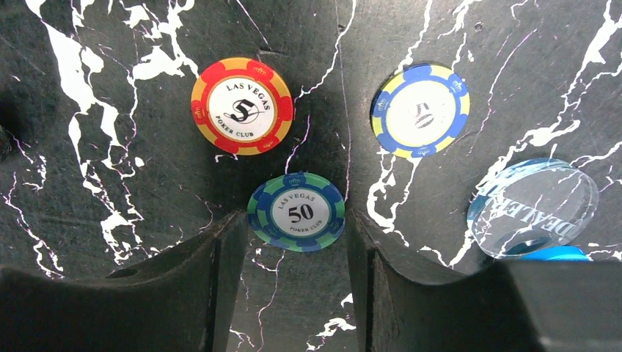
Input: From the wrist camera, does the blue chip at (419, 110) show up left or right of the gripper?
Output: right
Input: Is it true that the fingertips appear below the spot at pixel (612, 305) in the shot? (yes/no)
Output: no
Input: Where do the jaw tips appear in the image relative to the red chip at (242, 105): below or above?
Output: below
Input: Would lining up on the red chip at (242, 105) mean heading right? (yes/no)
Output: no
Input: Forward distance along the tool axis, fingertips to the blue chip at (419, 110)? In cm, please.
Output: 2.1 centimetres
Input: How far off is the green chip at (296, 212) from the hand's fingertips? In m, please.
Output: 0.003 metres
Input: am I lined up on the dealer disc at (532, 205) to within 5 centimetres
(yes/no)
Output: no
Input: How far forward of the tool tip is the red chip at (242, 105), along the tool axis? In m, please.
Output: 0.020 metres
